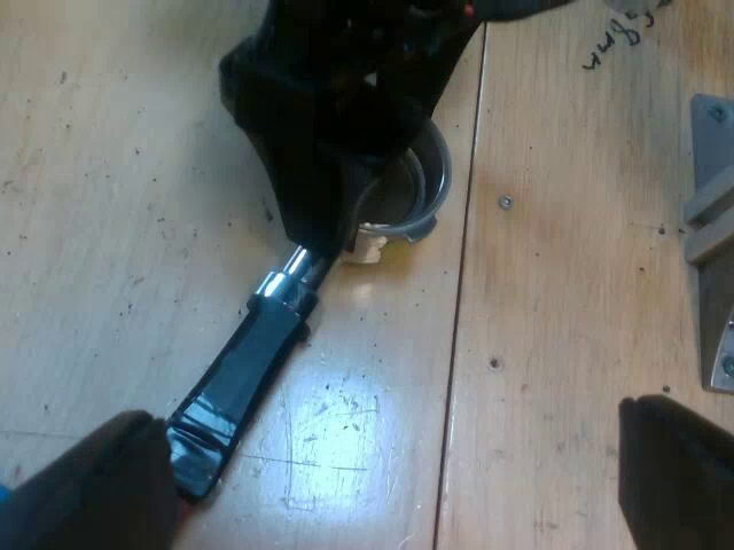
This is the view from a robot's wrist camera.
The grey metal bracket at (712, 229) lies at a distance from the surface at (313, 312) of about 16.6 centimeters.
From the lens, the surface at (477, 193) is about 29.8 centimeters away.
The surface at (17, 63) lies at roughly 29.0 centimeters from the camera.
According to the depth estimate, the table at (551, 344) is 28.0 centimeters from the camera.
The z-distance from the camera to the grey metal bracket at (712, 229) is 28.7 centimeters.
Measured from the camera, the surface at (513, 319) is 28.1 centimeters away.
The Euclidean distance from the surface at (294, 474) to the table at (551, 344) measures 11.3 centimeters.
